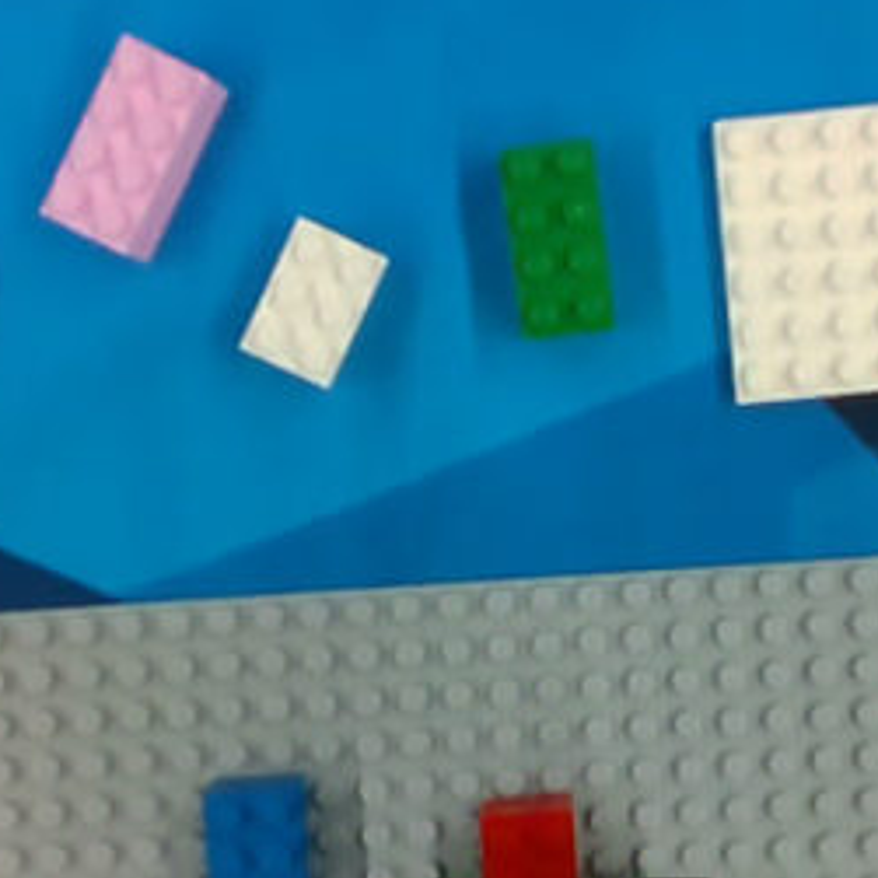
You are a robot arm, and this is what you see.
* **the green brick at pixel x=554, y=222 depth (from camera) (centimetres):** 26.1
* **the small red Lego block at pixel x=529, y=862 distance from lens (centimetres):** 26.0
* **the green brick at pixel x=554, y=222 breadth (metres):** 0.015
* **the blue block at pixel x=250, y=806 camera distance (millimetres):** 271
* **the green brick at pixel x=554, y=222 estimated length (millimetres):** 31
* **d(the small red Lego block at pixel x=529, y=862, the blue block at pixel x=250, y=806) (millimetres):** 50
